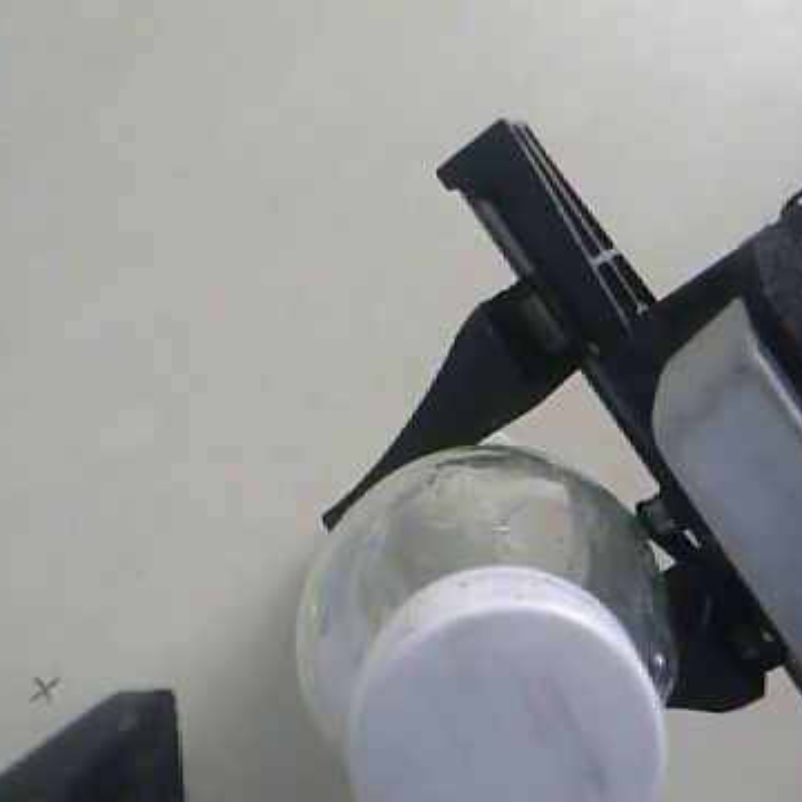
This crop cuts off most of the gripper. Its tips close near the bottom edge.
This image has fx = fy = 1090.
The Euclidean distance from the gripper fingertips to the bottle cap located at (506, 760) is 3 mm.
